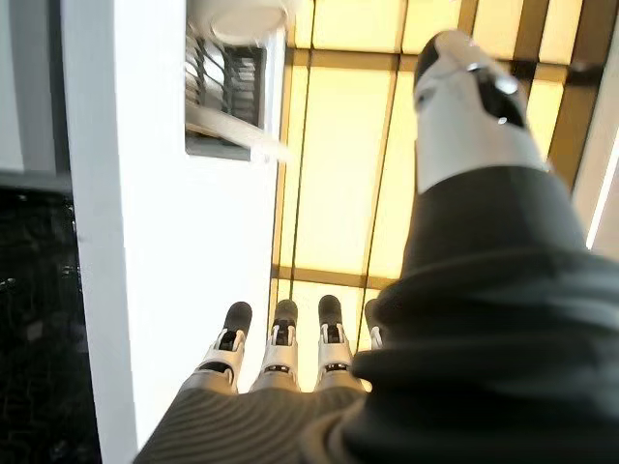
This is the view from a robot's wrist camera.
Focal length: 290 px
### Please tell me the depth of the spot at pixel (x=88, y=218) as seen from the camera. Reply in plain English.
The spot at pixel (x=88, y=218) sits about 229 mm away.

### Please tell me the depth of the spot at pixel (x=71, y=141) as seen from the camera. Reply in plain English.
The spot at pixel (x=71, y=141) sits about 217 mm away.

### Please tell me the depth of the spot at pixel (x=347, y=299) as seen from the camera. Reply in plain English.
The spot at pixel (x=347, y=299) sits about 838 mm away.

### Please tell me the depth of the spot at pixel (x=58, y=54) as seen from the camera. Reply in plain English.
The spot at pixel (x=58, y=54) sits about 215 mm away.

